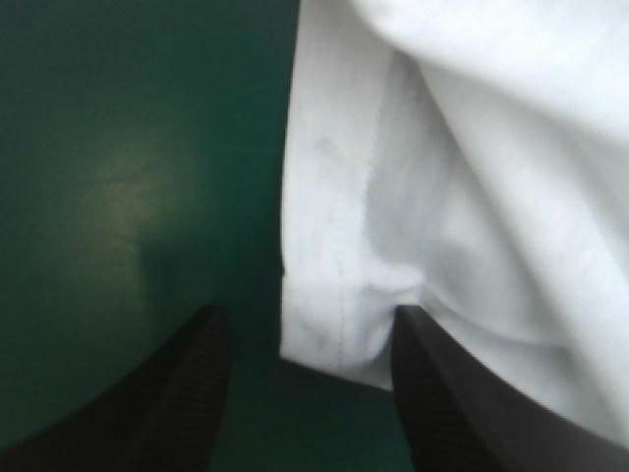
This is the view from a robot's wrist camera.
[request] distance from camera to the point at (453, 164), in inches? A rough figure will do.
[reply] 4 in.
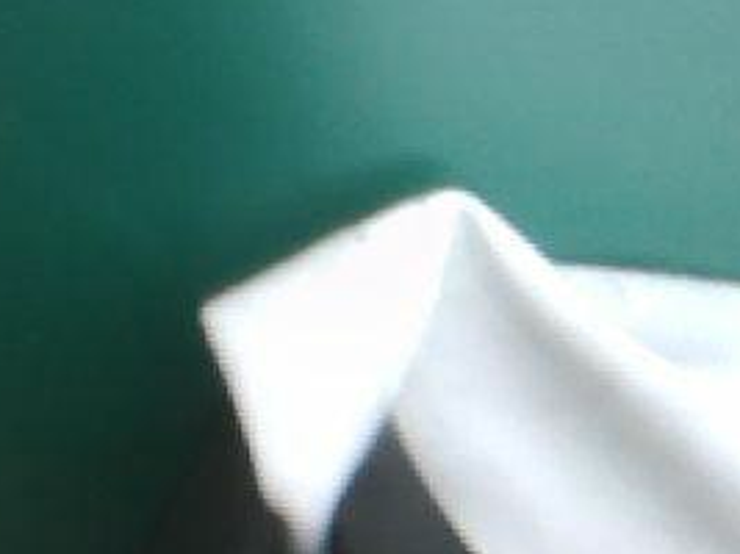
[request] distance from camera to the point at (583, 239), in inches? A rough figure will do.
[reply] 5 in.
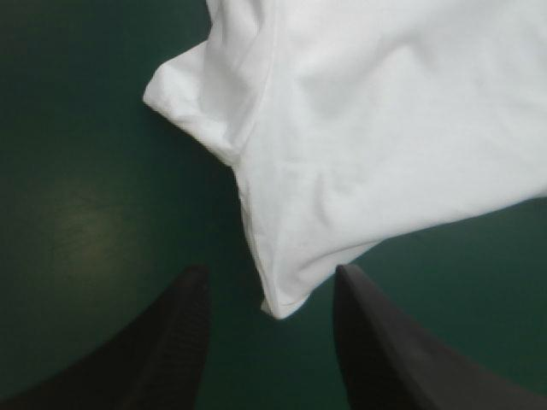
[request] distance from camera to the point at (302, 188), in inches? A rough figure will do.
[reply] 9 in.
